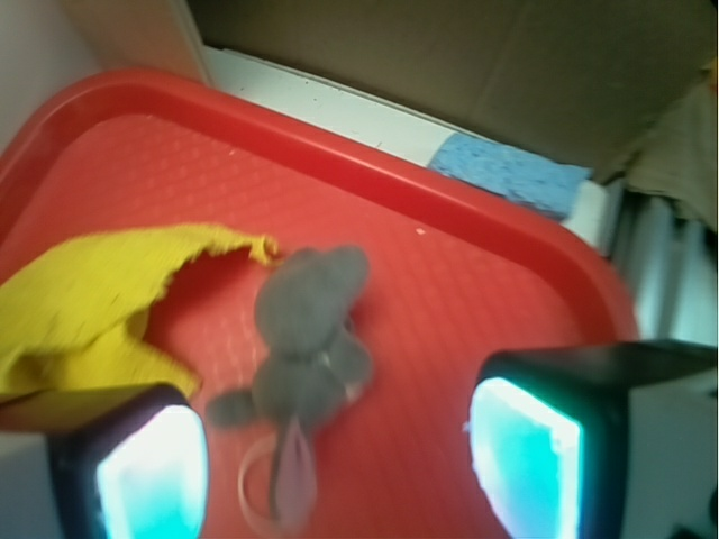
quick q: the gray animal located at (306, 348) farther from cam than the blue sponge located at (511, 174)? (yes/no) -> No.
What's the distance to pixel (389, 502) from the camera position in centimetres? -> 13.9
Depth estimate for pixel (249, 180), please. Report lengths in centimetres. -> 17.7
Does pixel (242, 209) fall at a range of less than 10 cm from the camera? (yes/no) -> No.
